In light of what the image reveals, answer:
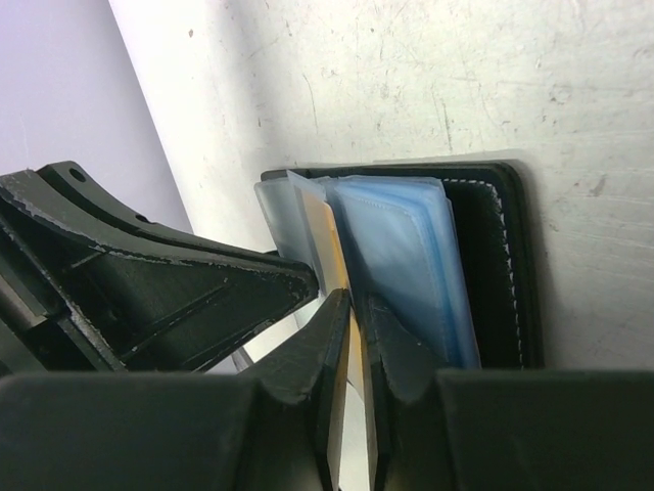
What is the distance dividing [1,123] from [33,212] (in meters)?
0.562

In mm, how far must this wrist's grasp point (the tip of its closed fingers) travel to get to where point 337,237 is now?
22

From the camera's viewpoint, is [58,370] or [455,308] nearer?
[455,308]

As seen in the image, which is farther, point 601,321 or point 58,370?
point 58,370

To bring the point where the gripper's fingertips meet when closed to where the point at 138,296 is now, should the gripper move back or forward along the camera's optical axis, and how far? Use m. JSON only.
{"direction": "forward", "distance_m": 0.034}

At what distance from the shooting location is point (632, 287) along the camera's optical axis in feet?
0.219

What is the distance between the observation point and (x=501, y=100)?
0.078 metres

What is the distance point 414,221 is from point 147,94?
0.561 metres

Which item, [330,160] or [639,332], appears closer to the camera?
[639,332]

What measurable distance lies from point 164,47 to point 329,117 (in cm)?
27.8

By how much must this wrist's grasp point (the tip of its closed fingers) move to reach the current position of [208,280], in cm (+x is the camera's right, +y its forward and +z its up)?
(-5.7, 3.7, 0.4)

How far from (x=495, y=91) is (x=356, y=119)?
2.15 inches

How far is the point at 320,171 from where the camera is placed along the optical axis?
16.3 centimetres

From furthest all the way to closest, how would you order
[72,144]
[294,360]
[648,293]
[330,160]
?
[72,144], [330,160], [294,360], [648,293]

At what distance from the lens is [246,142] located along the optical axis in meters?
0.240

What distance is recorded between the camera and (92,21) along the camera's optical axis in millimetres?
621

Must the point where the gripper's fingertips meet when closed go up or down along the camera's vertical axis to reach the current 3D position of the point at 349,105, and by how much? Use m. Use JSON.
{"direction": "up", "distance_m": 0.058}

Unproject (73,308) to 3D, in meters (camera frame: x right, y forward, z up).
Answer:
(-0.093, 0.170, -0.023)

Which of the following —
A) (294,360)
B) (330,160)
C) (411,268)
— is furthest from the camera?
(330,160)

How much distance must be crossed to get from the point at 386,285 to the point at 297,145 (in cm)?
7.6

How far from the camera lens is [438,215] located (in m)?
0.093

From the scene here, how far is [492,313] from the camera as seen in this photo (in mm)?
91

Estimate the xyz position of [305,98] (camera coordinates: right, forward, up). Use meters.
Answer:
(-0.007, 0.155, 0.051)

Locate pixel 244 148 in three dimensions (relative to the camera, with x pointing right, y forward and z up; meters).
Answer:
(-0.045, 0.251, 0.054)

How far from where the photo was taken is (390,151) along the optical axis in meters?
0.117

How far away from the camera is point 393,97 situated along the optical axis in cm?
10.7
